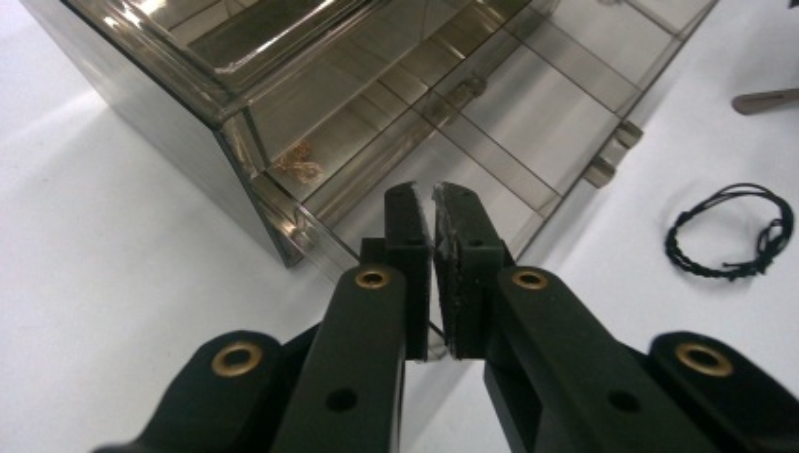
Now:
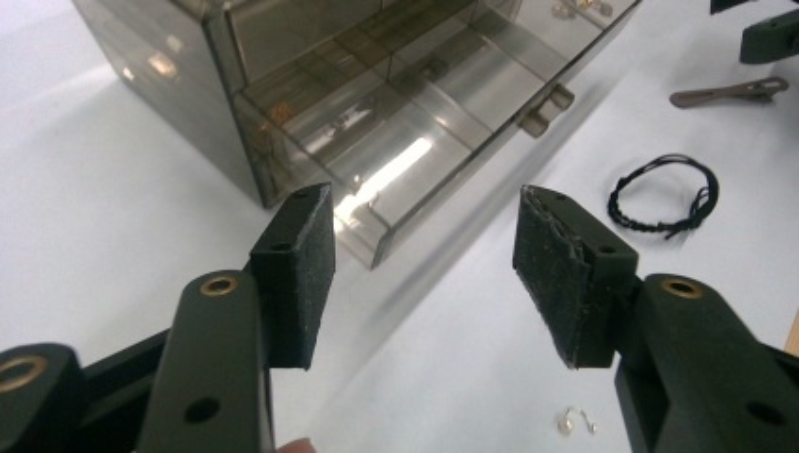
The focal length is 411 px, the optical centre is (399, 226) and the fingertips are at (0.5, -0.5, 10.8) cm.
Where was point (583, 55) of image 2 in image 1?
[655, 81]
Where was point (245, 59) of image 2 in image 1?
[266, 141]
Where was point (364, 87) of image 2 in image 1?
[403, 126]
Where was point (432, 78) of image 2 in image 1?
[467, 98]
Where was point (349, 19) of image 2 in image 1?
[389, 59]
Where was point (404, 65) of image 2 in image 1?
[438, 97]
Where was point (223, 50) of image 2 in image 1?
[239, 144]
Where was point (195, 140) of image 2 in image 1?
[201, 185]
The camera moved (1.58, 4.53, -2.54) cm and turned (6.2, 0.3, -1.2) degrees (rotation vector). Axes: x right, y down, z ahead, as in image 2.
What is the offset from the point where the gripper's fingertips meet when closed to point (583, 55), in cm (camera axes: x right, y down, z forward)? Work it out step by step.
Same point in image 1: (655, 81)
Lens distortion: small
With the camera's turn undone = (655, 81) rotated by (-6.2, -0.3, 1.2) degrees = (647, 135)
Shift in y = 135 - 55 = 80 px
Pixels from centre = 135 - 226 = -91 px
Depth = (focal length · move down - pixels from centre · move ahead) / shift = (411 · 4.53 - (-91) · (-2.54)) / 80 = (1861.83 - 231.14) / 80 = 1630.69 / 80 = 20.4 cm
Right of the camera = (x - centre x) · depth / focal length = (583 - 399) · 20.4 / 411 = 9.1 cm
Down from the camera = (y - centre y) · depth / focal length = (55 - 226) · 20.4 / 411 = -8.5 cm
From the fingertips = (right, down, depth) - fingertips = (9.1, -8.5, 20.4) - (0.5, -0.5, 10.8) = (8.6, -8.0, 9.6) cm
Is that point where the fingertips would close? no
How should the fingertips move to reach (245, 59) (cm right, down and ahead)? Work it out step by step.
Same point in image 1: (266, 141)
Lens distortion: small
With the camera's turn undone = (266, 141) rotated by (-6.2, -0.3, 1.2) degrees = (267, 184)
Shift in y = 184 - 59 = 125 px
Pixels from centre = 184 - 226 = -42 px
Depth = (focal length · move down - pixels from centre · move ahead) / shift = (411 · 4.53 - (-42) · (-2.54)) / 125 = (1861.83 - 106.68) / 125 = 1755.15 / 125 = 14.0 cm
Right of the camera = (x - centre x) · depth / focal length = (245 - 399) · 14.0 / 411 = -5.2 cm
Down from the camera = (y - centre y) · depth / focal length = (59 - 226) · 14.0 / 411 = -5.7 cm
From the fingertips = (right, down, depth) - fingertips = (-5.2, -5.7, 14.0) - (0.5, -0.5, 10.8) = (-5.7, -5.2, 3.2) cm
Is that point where the fingertips would close? no
